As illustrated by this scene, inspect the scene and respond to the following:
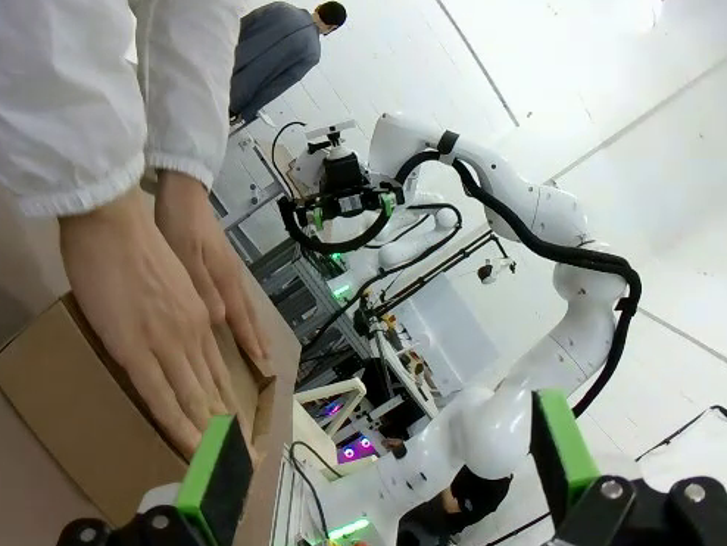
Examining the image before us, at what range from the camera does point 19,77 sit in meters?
0.227

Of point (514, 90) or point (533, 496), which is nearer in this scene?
point (533, 496)

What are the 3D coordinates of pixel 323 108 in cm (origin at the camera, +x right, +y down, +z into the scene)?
(-31.2, -124.9, 391.1)

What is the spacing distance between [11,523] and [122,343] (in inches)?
5.12

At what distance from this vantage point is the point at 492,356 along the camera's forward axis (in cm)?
255.3

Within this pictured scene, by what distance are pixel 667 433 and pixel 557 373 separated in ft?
7.944

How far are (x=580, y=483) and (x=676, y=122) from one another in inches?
190.64

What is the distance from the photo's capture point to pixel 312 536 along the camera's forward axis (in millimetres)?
820

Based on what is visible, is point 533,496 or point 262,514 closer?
point 262,514

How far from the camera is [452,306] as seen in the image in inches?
105.39

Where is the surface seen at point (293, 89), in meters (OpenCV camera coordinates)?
(-0.537, -1.394, 3.868)

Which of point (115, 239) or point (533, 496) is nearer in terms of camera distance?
point (115, 239)

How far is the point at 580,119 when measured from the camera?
3928mm

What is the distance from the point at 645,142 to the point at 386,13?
238.4 centimetres

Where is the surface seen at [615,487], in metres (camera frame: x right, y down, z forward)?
(0.056, 0.049, 0.104)

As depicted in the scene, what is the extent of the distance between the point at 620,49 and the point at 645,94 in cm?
44.1

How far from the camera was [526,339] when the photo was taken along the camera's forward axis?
3.698 metres

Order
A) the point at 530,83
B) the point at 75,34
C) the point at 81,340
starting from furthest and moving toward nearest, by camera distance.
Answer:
the point at 530,83 > the point at 81,340 > the point at 75,34

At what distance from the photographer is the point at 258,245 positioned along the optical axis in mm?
3714

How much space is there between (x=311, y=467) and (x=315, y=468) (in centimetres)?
1.2

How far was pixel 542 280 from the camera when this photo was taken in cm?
364.8

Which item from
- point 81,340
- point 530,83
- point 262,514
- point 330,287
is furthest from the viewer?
point 530,83

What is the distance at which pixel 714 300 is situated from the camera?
126.31 inches
